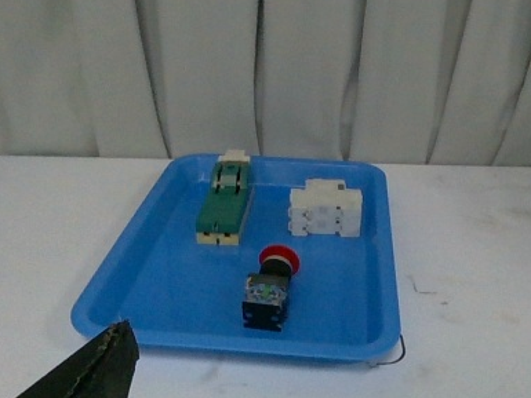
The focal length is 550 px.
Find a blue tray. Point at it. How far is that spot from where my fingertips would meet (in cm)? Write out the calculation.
Where the fingertips would meet: pixel (348, 329), depth ~ 10.2 cm
Blue tray: pixel (177, 287), depth ~ 51.0 cm
Ahead = object depth - fingertip depth = 51.0 - 10.2 = 40.8 cm
Right of the fingertips ~ -12.3 cm
Down from the fingertips ~ 4.7 cm
Total distance = sqrt(ahead**2 + right**2 + down**2) = sqrt(40.8**2 + (-12.3)**2 + 4.7**2) = 42.9 cm
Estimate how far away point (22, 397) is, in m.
0.077
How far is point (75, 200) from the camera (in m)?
0.646
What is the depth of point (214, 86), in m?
0.664
